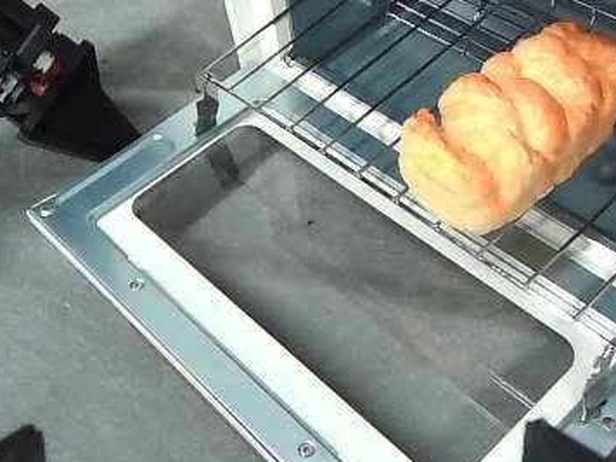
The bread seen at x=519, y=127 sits 0.309 m from the camera.
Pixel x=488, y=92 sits 0.315 m from the camera.
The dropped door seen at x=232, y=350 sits 0.353 m from the camera.
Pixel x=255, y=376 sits 0.343 m from the camera.
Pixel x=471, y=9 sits 0.491 m from the camera.
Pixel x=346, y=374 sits 0.383 m from the camera.
